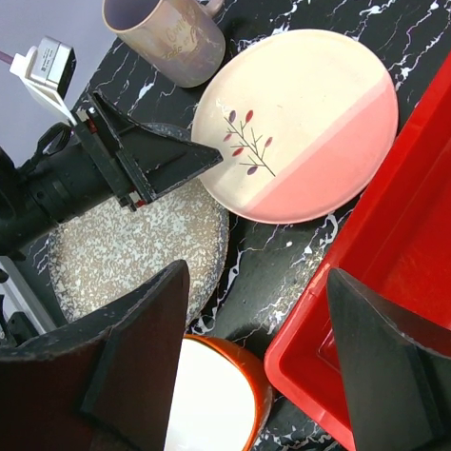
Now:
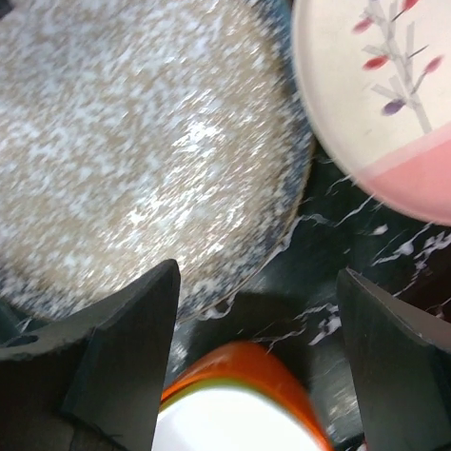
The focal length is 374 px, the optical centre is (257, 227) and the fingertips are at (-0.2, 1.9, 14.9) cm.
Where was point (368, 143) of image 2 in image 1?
[244, 192]
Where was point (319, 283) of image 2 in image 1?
[262, 290]
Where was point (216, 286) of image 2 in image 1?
[197, 305]
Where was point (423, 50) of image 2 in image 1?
[261, 137]
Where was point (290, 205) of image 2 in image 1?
[225, 242]
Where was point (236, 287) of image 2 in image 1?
[206, 301]
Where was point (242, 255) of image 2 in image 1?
[208, 282]
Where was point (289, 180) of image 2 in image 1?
[222, 229]
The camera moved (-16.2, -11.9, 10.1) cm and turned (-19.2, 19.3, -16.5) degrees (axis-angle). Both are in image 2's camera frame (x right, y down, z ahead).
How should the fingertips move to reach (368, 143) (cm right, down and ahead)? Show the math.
Same point in image 1: (244, 192)
Lens distortion: small
Corrected for the turn = (244, 192) rotated by (19.2, -19.3, 16.5) degrees = (137, 26)
Shift in x = 137 - 368 = -231 px
Pixels from centre = 137 - 257 = -120 px
Depth = (focal length * move right - pixels from centre * move ahead) / shift = (374 * (-16.2) - (-120) * 10.1) / (-231) = (-6058.8 - (-1212)) / (-231) = -4846.8 / (-231) = 21.0 cm
Right of the camera = (x - centre x) * depth / focal length = (368 - 257) * 21.0 / 374 = 6.2 cm
Down from the camera = (y - centre y) * depth / focal length = (143 - 227) * 21.0 / 374 = -4.7 cm
From the fingertips = (right, down, depth) - fingertips = (6.2, -4.7, 21.0) - (-0.2, 1.9, 14.9) = (6.4, -6.6, 6.1) cm
Between the fingers? no
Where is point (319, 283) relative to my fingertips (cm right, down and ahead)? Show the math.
Same point in image 1: (262, 290)
Lens distortion: small
Corrected for the turn = (262, 290) rotated by (19.2, -19.3, 16.5) degrees = (131, 143)
Shift in x = 131 - 319 = -188 px
Pixels from centre = 131 - 257 = -126 px
Depth = (focal length * move right - pixels from centre * move ahead) / shift = (374 * (-16.2) - (-126) * 10.1) / (-188) = (-6058.8 - (-1272.6)) / (-188) = -4786.2 / (-188) = 25.5 cm
Right of the camera = (x - centre x) * depth / focal length = (319 - 257) * 25.5 / 374 = 4.2 cm
Down from the camera = (y - centre y) * depth / focal length = (283 - 227) * 25.5 / 374 = 3.8 cm
From the fingertips = (right, down, depth) - fingertips = (4.2, 3.8, 25.5) - (-0.2, 1.9, 14.9) = (4.4, 1.9, 10.6) cm
Between the fingers? no
